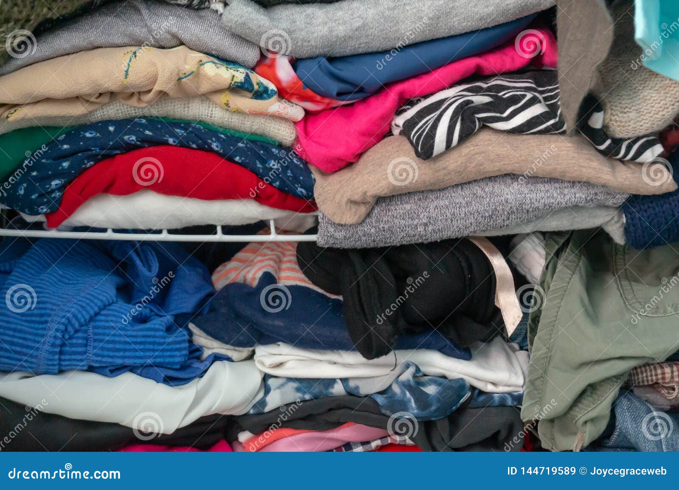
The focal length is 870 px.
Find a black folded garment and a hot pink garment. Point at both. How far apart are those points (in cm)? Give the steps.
Black folded garment: pixel (419, 432), depth ≈ 88.3 cm
Hot pink garment: pixel (380, 107), depth ≈ 78.9 cm
Difference in the image plane ≈ 31.9 cm
Depth difference = 88.3 − 78.9 = 9.4 cm
Total distance = √(difference in the image plane² + depth difference²) = √(31.9² + 9.4²) = 33.3 cm
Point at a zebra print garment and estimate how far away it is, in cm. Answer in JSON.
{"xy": [509, 116], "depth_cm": 74.8}
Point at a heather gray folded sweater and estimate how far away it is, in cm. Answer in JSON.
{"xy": [467, 210], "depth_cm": 78.1}
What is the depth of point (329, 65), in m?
0.778
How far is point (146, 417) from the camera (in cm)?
84.1
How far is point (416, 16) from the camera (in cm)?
75.9
